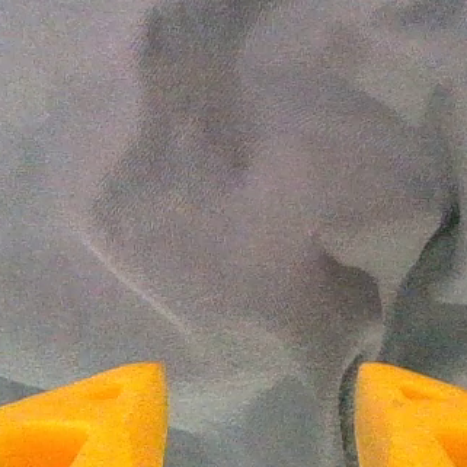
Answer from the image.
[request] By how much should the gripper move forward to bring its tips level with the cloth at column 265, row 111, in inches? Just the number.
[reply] 3.1
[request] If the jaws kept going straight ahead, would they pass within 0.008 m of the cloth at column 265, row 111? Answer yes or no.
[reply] No
